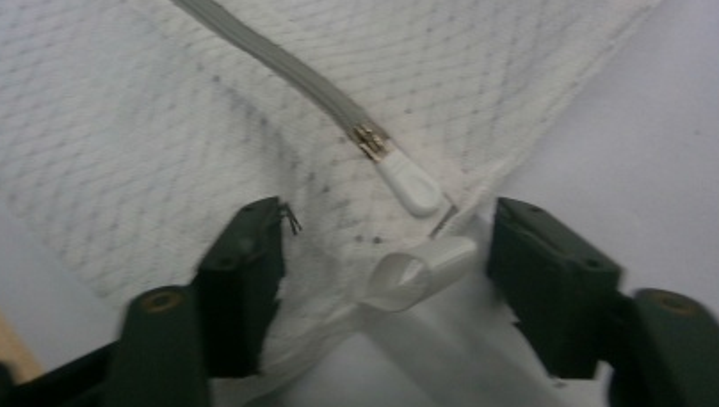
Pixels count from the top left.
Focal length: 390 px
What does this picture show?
A white mesh-patterned fabric item with a zipper lies on a pale surface, with two dark gripper fingers on either side of its corner.
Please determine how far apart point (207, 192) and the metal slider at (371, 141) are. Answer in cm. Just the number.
4.8
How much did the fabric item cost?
Can't tell from the photo.
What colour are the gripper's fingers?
The gripper's fingers are black or very dark.
